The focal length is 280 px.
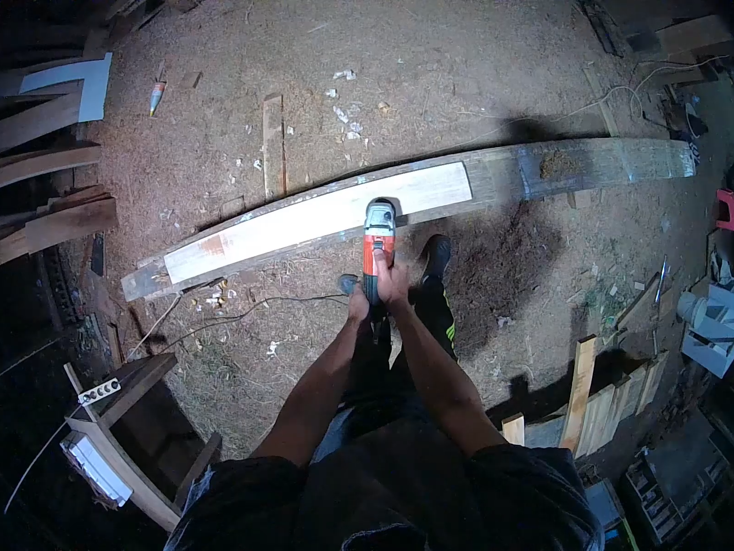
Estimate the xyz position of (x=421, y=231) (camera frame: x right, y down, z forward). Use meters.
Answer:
(0.241, -0.194, 1.235)

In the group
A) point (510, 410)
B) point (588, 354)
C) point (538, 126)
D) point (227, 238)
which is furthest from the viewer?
point (510, 410)

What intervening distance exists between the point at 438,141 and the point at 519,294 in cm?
79.0

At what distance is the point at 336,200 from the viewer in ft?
2.115

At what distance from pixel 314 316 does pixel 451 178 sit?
3.024ft

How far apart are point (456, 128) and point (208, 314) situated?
1.465 metres

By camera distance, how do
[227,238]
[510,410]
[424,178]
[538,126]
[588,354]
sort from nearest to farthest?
[424,178] < [227,238] < [588,354] < [538,126] < [510,410]

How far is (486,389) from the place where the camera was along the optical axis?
4.491 feet

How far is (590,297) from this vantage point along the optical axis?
1208mm

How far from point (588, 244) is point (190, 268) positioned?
5.634 ft

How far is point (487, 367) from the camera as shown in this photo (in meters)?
1.339

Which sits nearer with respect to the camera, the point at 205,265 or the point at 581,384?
the point at 205,265

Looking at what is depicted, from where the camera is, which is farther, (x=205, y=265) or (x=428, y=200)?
(x=205, y=265)

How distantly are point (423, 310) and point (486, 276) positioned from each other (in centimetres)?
34.3

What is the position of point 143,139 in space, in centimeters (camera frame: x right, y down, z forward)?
(-121.6, -74.3, 104.2)

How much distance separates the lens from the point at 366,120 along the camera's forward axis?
3.329 ft

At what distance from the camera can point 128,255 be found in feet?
4.002

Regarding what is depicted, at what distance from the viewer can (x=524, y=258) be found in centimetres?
116.5

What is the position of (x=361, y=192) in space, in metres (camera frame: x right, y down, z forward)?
(-0.014, -0.189, 0.626)

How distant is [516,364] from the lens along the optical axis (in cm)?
133.2

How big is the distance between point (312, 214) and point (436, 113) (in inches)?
29.23

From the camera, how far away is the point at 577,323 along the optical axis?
1.237m

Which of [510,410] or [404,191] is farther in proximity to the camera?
[510,410]
